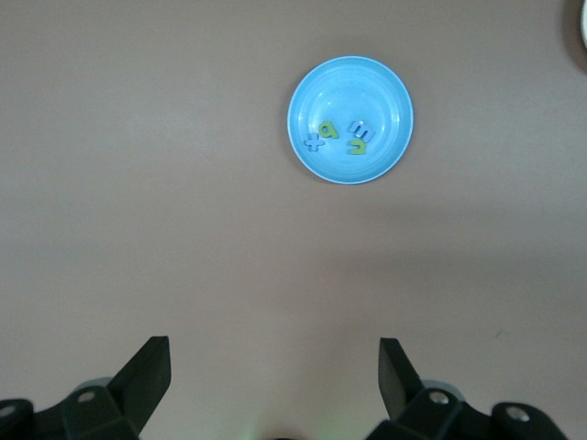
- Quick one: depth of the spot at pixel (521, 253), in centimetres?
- 62.0 cm, roughly.
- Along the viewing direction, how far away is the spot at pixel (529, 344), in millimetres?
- I'd say 649 mm.
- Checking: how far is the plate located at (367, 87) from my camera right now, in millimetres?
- The camera is 576 mm from the plate located at (367, 87).
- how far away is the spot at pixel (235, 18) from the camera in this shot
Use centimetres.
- The spot at pixel (235, 18) sits about 57.0 cm away.
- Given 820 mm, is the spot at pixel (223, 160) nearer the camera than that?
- Yep.
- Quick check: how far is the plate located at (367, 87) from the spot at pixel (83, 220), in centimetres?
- Estimated: 54.6 cm.
